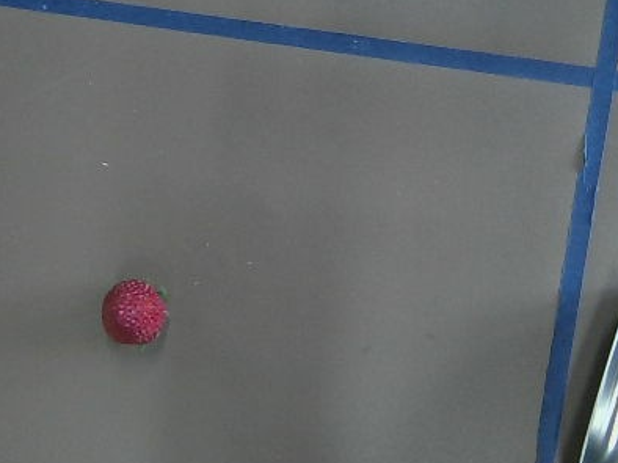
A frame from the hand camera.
The strawberry at column 134, row 308 sits toward which compass direction, west or east, if this photo was taken with the camera level and looking north?
Answer: west
Starting from the centre of the picture, which direction leads away from the strawberry at column 134, row 308, left or right?
Answer: right
